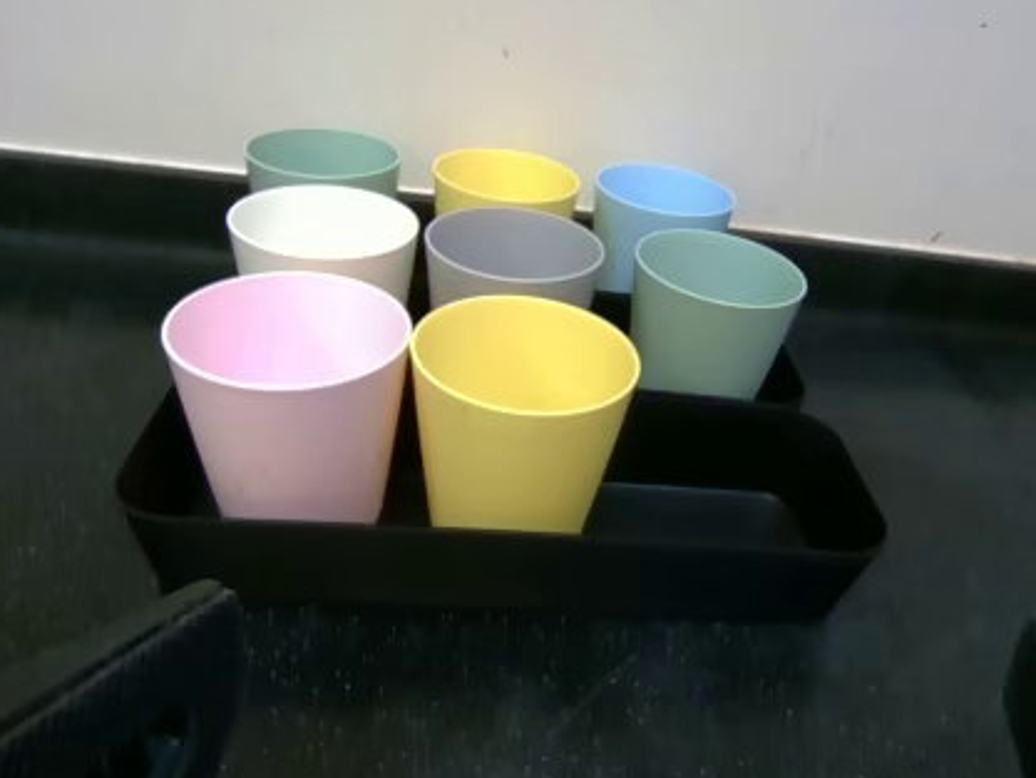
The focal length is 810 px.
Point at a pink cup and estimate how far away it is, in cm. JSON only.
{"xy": [291, 398], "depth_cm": 23.2}
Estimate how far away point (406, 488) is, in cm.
31.1
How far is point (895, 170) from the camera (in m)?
0.470
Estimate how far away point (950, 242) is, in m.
0.499
